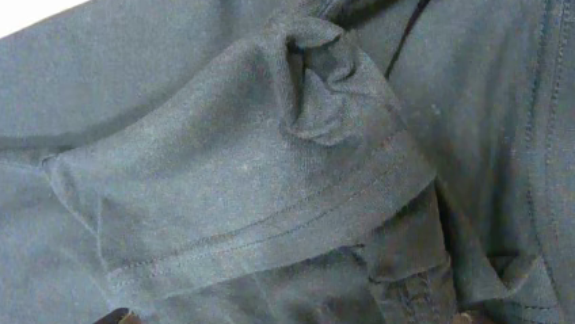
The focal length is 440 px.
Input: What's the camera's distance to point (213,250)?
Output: Roughly 19.8 cm from the viewpoint.
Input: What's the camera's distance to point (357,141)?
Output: Roughly 17.7 cm from the viewpoint.
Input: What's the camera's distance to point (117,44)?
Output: Roughly 22.9 cm from the viewpoint.
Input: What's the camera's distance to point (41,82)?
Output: Roughly 24.5 cm from the viewpoint.
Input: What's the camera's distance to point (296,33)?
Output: Roughly 17.8 cm from the viewpoint.
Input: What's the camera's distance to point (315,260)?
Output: Roughly 19.0 cm from the viewpoint.
